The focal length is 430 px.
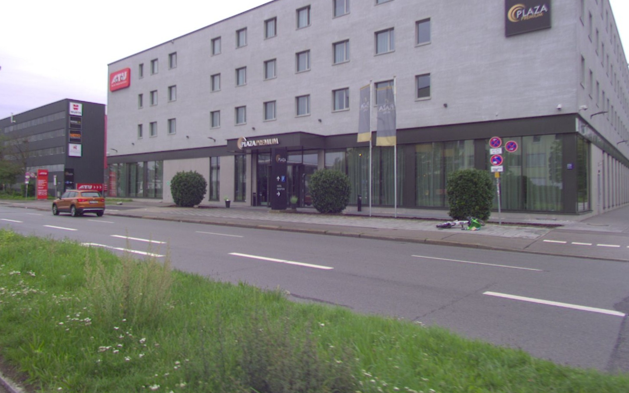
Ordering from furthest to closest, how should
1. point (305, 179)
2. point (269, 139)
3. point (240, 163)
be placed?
point (240, 163)
point (305, 179)
point (269, 139)

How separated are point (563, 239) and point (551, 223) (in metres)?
6.24

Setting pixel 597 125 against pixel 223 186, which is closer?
pixel 597 125

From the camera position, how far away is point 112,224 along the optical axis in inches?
795

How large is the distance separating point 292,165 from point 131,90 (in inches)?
950

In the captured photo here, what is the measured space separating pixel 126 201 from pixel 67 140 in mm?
16406

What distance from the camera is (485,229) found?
16.8 metres

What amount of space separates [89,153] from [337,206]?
142 feet

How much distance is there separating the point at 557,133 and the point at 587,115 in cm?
372

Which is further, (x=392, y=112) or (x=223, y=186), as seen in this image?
(x=223, y=186)

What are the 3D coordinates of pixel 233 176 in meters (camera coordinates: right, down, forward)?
(-6.69, -1.58, 34.92)

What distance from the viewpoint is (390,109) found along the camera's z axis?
22184 millimetres

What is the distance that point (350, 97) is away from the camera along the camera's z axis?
92.4ft

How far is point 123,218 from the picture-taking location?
25.7 metres

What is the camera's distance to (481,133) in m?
23.5

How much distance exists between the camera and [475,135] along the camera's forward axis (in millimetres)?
23709

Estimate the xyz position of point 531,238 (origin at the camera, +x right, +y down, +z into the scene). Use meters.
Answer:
(6.80, 1.27, 14.45)

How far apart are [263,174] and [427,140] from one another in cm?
1308

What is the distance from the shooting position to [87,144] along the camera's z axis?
53.3 metres

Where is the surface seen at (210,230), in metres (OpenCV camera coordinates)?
(-4.32, 1.38, 17.67)

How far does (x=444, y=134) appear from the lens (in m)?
24.6

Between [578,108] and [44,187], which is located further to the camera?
[44,187]

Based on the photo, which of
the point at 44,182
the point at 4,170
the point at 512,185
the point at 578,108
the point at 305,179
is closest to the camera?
the point at 578,108
